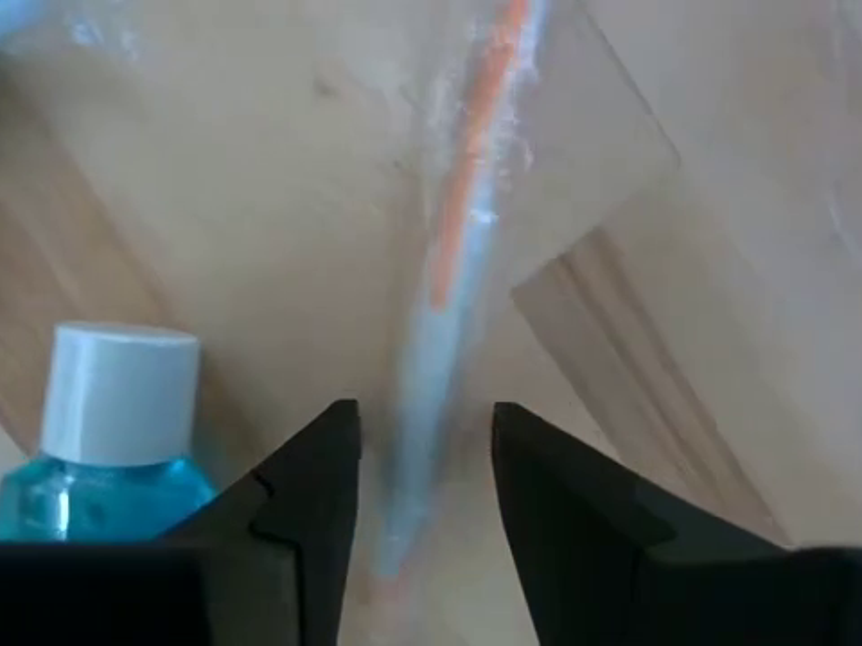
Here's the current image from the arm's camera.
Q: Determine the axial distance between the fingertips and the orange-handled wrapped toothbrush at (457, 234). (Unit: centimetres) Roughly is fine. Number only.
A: 1
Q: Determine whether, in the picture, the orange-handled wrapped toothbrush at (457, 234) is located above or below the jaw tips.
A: above
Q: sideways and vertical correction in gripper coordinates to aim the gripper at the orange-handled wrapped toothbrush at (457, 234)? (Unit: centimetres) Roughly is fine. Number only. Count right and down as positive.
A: [1, -3]
